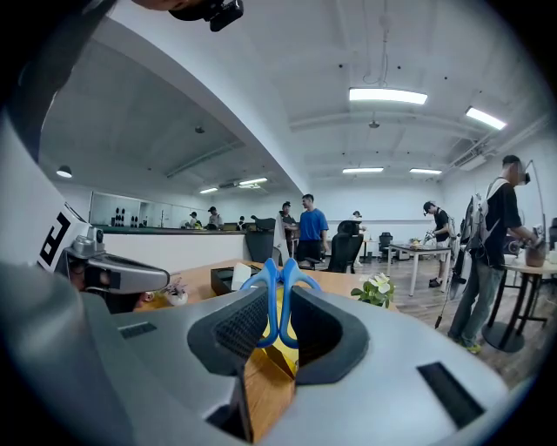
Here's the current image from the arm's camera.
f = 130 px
### Is point <351, 138> at a shallower depth than point <351, 151>? Return JSON.
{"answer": true}

### How far is point <365, 262> from where the picture was taken in m? Return JSON.
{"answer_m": 3.72}

### What's the distance to point <181, 149> from the camera position in m? Return JSON.
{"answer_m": 3.20}

### Give the depth of point <314, 153> relative to the camera. Measure in m. Return JSON.
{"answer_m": 3.77}

### Does point <358, 194> appear deeper in the image than point <367, 261>? Return JSON.
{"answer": true}

